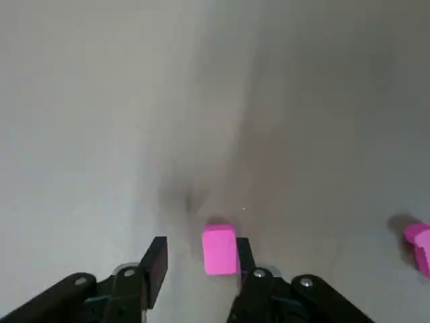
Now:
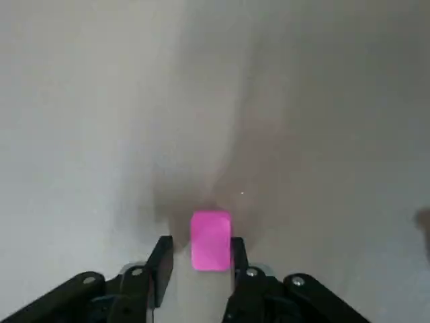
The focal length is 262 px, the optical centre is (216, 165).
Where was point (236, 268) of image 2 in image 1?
[243, 269]
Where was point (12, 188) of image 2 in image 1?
[52, 211]
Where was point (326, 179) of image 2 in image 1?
[313, 193]
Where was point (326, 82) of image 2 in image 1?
[308, 115]
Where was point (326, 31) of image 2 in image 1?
[306, 75]
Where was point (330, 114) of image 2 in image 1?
[313, 140]
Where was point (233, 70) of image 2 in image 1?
[232, 108]
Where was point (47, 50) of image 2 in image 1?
[81, 98]
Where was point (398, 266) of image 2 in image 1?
[378, 264]
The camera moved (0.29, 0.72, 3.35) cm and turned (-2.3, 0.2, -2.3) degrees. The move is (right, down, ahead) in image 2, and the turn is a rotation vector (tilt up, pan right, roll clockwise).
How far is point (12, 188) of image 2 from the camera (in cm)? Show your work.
In image 1: (52, 211)
Lens distortion: small
Corrected for the turn = (52, 211) rotated by (2.3, -0.2, 2.3) degrees = (50, 194)
Disparity in x = 50 - 12 = 38 px
Pixels from centre = 50 - 216 = -166 px
Depth = (focal length * move right - pixels from centre * move ahead) / disparity = (262 * 0.29 - (-166) * 3.35) / 38 = (75.98 - (-556.1)) / 38 = 632.08 / 38 = 16.6 cm
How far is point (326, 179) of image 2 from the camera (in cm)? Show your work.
In image 1: (313, 193)
Lens distortion: small
Corrected for the turn = (313, 193) rotated by (2.3, -0.2, 2.3) degrees = (311, 186)
Disparity in x = 311 - 326 = -15 px
Pixels from centre = 311 - 216 = 95 px
Depth = (focal length * move right - pixels from centre * move ahead) / disparity = (262 * 0.29 - 95 * 3.35) / (-15) = (75.98 - 318.25) / (-15) = -242.27 / (-15) = 16.2 cm
